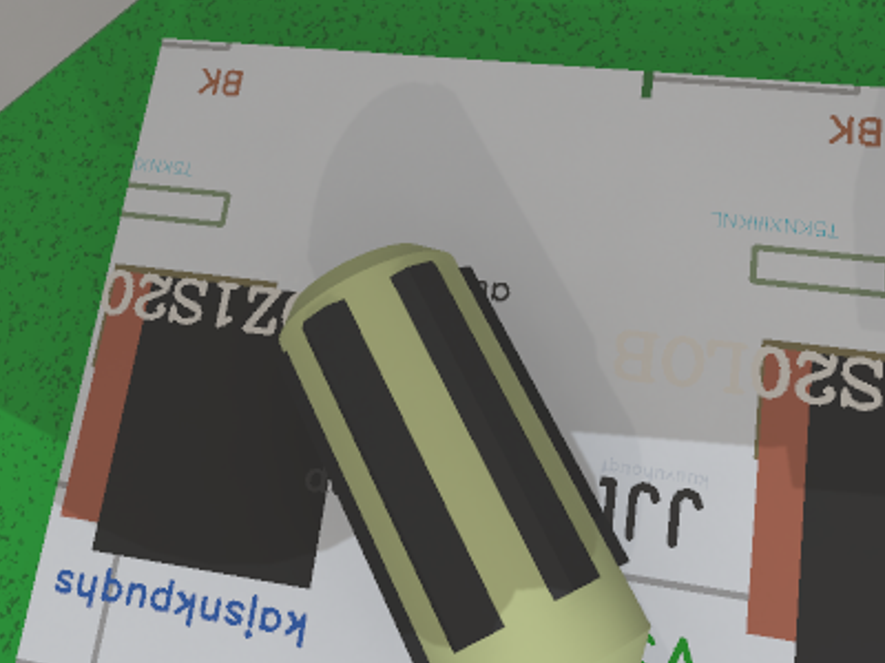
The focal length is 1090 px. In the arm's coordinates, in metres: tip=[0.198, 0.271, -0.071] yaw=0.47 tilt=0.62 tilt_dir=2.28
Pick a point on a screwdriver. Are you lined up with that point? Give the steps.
Screwdriver: at (465, 500)
Going straight down, the gripper lands at: (426, 567)
Offset right in the picture ≈ 0.005 m
Offset up in the picture ≈ 0.007 m
Picture right, in the arm's axes = (cos(yaw), sin(yaw)) = (cos(0.47), sin(0.47)) = (0.892, 0.453)
Picture up, in the arm's axes = (-sin(yaw), cos(yaw)) = (-0.453, 0.892)
Move = offset right · picture right + offset up · picture up = 0.005 · (0.892, 0.453) + 0.007 · (-0.453, 0.892) = (0.001, 0.009) m
Goal = tip + move = (0.198, 0.271) + (0.001, 0.009) = (0.199, 0.280) m
Distance to move = √(0.001² + 0.009²) = 0.009 m
Lined up (within 0.02 m)? 0.009 < 0.02, so yes
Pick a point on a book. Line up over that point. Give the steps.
Book: at (671, 339)
Going straight down, the gripper lands at: (426, 567)
Offset right in the picture ≈ 0.030 m
Offset up in the picture ≈ 0.028 m
Picture right, in the arm's axes = (cos(yaw), sin(yaw)) = (cos(0.47), sin(0.47)) = (0.892, 0.453)
Picture up, in the arm's axes = (-sin(yaw), cos(yaw)) = (-0.453, 0.892)
Move = offset right · picture right + offset up · picture up = 0.030 · (0.892, 0.453) + 0.028 · (-0.453, 0.892) = (0.014, 0.039) m
Goal = tip + move = (0.198, 0.271) + (0.014, 0.039) = (0.212, 0.310) m
Distance to move = √(0.014² + 0.039²) = 0.041 m
Lined up already (within 0.02 m)? 0.041 ≥ 0.02, so no
